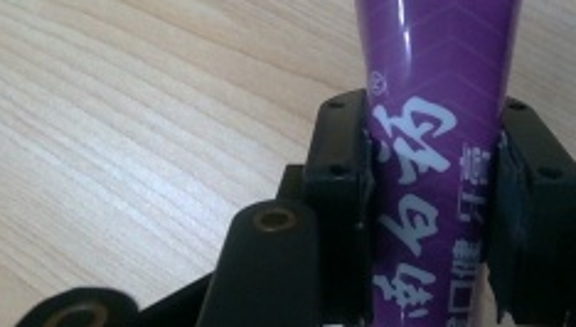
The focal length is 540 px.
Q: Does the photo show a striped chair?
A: no
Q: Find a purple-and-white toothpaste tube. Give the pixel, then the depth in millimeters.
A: column 439, row 3, 73 millimetres
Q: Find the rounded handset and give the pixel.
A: I don't see any rounded handset in this image.
